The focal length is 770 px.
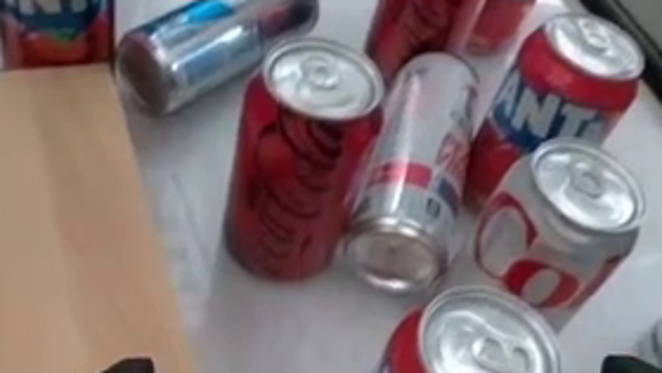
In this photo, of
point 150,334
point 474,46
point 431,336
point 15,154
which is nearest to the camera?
point 431,336

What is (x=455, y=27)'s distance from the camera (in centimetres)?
49.4

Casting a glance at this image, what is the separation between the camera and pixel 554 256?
33.2 cm

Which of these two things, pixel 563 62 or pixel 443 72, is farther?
pixel 443 72

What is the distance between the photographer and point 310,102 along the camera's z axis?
13.23 inches

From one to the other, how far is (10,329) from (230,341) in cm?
11.1

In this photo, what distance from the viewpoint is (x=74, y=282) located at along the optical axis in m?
0.34

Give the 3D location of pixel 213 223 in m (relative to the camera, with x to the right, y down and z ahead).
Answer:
(-0.066, 0.021, 0.435)

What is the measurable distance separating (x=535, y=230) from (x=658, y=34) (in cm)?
237.0

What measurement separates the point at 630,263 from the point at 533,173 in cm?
18.3

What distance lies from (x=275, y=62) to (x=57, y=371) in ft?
0.53

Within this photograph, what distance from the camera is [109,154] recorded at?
0.39 metres

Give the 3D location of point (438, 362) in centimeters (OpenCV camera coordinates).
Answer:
(3.7, 6.1, 26.4)

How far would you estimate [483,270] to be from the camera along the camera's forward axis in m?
0.36

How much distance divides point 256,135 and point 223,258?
0.10 meters

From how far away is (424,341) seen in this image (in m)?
0.27

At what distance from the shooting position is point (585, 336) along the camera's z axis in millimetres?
434

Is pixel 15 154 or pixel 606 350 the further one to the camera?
pixel 606 350

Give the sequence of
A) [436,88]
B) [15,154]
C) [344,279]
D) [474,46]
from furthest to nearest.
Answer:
[474,46] → [436,88] → [344,279] → [15,154]

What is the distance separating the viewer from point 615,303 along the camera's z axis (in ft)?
1.50

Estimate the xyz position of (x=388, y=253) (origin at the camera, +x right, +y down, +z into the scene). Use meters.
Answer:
(0.030, 0.036, 0.405)

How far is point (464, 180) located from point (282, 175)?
5.37 inches

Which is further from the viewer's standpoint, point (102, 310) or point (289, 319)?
point (289, 319)
